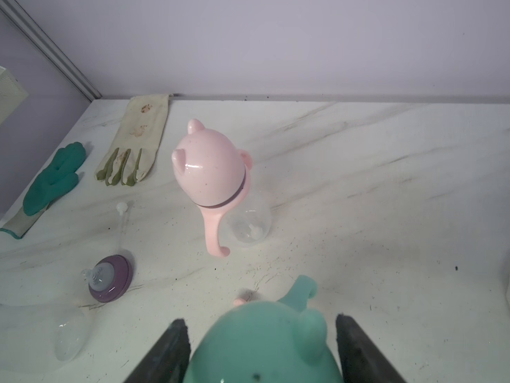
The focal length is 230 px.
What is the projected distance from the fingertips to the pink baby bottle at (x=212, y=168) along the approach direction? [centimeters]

13.7 cm

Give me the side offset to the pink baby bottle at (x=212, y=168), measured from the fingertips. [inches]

left: 1.8 in

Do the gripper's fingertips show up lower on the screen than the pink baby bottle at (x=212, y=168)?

yes

